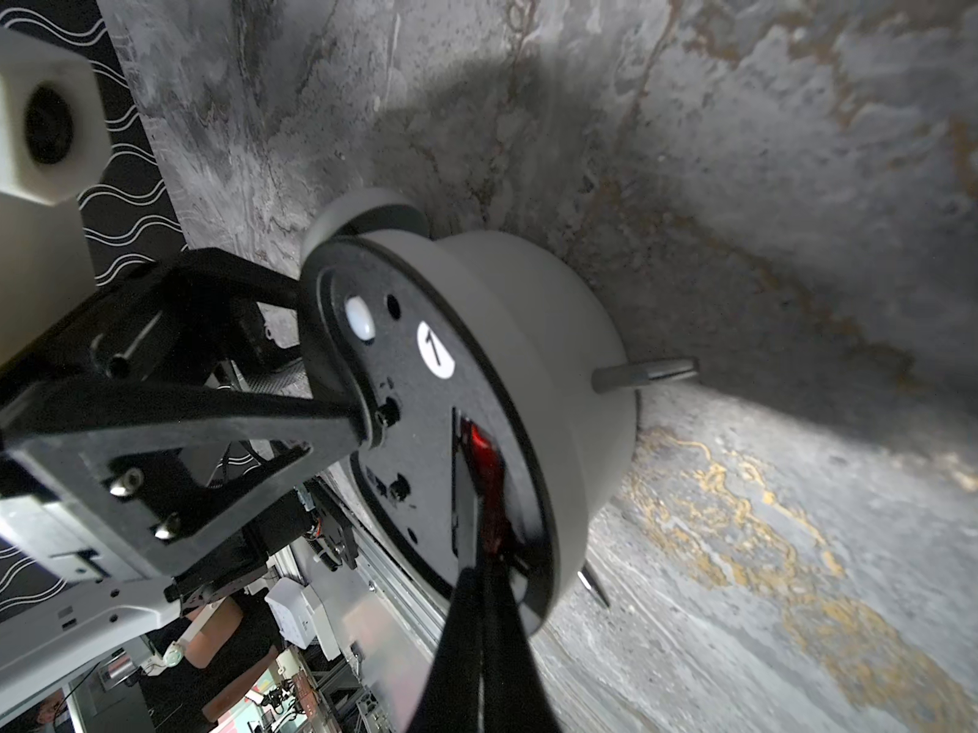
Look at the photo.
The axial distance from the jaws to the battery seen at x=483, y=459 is 1.2 cm.
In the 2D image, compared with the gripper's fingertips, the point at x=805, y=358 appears higher.
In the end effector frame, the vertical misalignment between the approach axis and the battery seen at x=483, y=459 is 2.6 cm up.
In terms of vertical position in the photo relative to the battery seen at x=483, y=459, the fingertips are further down.
